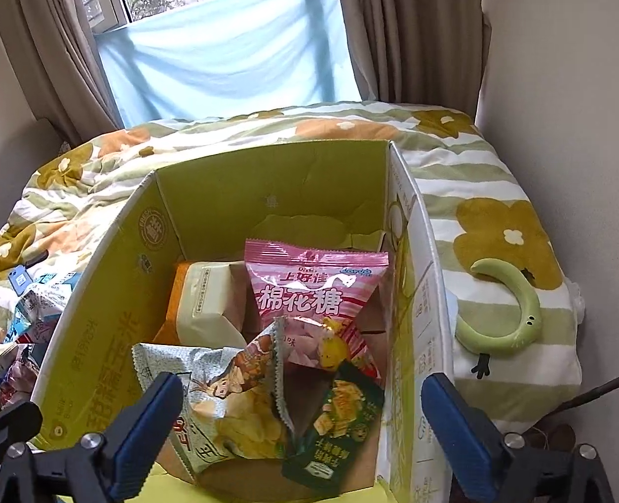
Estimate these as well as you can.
**Question:** Distance of the dark green packet at 339,429 from the lens in centimeters?
**Answer:** 17.7

**Question:** How far away from the viewer does the green curved neck fan at 528,305 sit in centimeters?
**Answer:** 39.6

**Question:** Identify whichever of the pale green corn-roll bag at 231,399 and the pink marshmallow bag at 304,290 lies farther from the camera.
**Answer:** pink marshmallow bag

**Question:** Tell me the distance from the camera to the orange-and-cream bag at 205,301. (in centimeters)
**Answer:** 22.9

**Question:** Camera distance of the green cardboard box at 101,311 in centimeters?
**Answer:** 19.6

